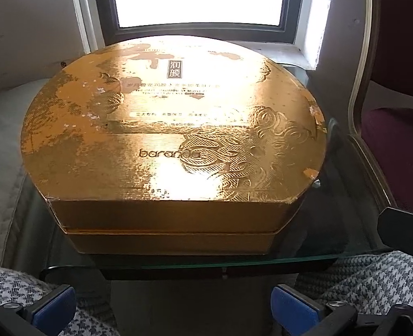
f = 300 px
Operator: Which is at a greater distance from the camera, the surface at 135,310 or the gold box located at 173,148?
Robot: The surface at 135,310 is further away.
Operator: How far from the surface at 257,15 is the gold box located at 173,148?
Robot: I'd say 567 mm.
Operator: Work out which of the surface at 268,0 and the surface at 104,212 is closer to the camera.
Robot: The surface at 104,212 is closest.
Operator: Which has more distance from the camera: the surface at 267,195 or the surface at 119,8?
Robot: My answer is the surface at 119,8.
